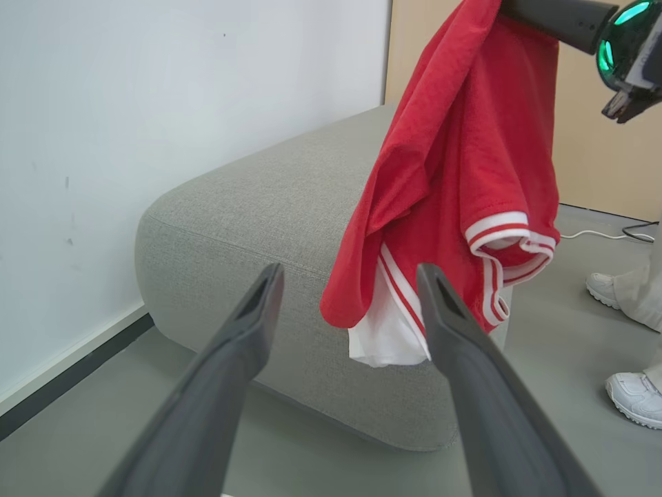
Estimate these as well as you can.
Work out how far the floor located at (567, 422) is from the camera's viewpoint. roughly 54.7 cm
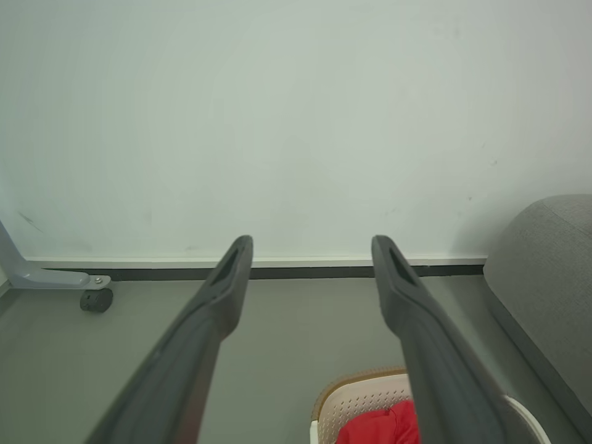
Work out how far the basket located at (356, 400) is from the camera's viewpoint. roughly 43.9 cm
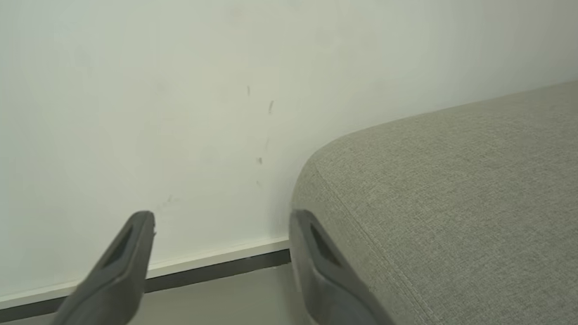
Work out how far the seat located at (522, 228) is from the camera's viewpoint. roughly 26.4 cm
